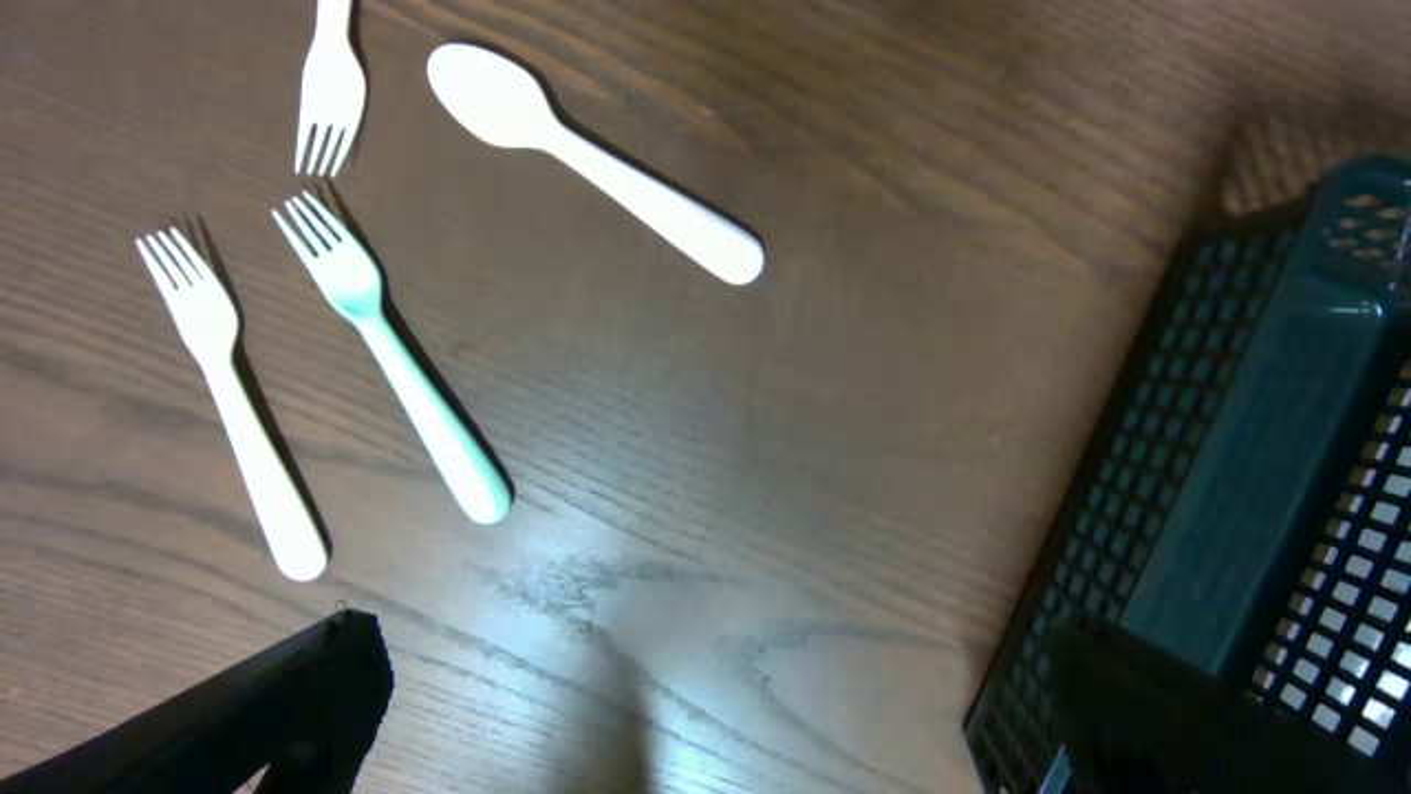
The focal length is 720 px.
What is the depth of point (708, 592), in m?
0.33
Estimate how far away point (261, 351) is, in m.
0.32
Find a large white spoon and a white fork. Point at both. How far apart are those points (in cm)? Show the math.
Large white spoon: at (488, 89), depth ≈ 30.0 cm
White fork: at (188, 285), depth ≈ 30.9 cm
Difference in the image plane ≈ 15.7 cm
Depth difference = 30.9 − 30.0 = 0.9 cm
Straight-line distance = √(difference in the image plane² + depth difference²) = √(15.7² + 0.9²) = 15.7 cm
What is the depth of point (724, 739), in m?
0.34
